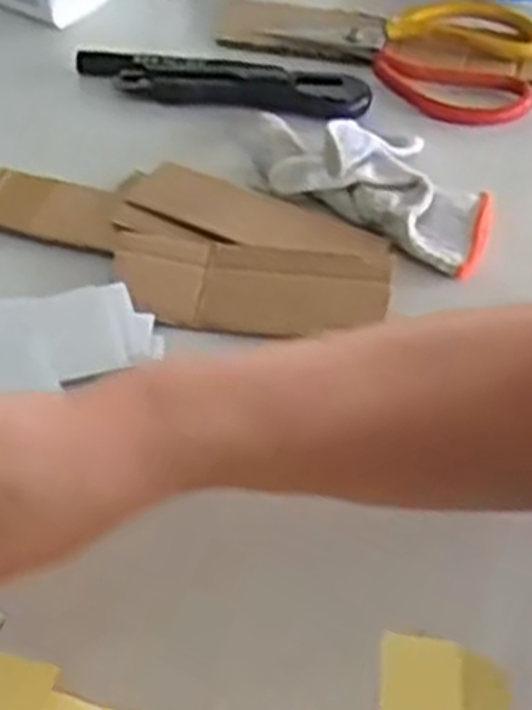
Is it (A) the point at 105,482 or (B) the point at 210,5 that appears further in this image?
(B) the point at 210,5

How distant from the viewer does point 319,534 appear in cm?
44.4

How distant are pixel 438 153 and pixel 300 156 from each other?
0.301ft

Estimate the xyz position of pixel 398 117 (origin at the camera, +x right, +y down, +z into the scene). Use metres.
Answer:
(0.078, -0.140, 0.656)

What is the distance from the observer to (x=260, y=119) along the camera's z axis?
644 millimetres

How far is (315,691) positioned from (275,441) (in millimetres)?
122

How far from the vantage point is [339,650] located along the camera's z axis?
0.43 metres

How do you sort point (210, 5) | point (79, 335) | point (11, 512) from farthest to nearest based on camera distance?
point (210, 5)
point (79, 335)
point (11, 512)

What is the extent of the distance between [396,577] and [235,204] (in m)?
0.23

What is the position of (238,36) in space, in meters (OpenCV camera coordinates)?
(-0.019, -0.203, 0.705)

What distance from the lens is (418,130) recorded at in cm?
64.9

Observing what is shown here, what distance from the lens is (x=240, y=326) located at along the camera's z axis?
526 mm

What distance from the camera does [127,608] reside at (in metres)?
0.42

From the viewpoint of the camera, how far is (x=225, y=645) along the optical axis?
0.42 m

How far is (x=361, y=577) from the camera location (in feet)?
1.44

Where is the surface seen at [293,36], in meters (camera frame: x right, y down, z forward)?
(0.016, -0.200, 0.698)

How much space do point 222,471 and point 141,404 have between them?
35 mm

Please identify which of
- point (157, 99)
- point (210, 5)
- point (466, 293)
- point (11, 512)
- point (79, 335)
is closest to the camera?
point (11, 512)

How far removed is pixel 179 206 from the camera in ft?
1.89

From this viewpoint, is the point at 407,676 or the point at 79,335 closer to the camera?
the point at 407,676

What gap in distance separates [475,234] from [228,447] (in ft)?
0.90

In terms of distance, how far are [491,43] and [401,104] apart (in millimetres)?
82

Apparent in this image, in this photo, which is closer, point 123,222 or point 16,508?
point 16,508
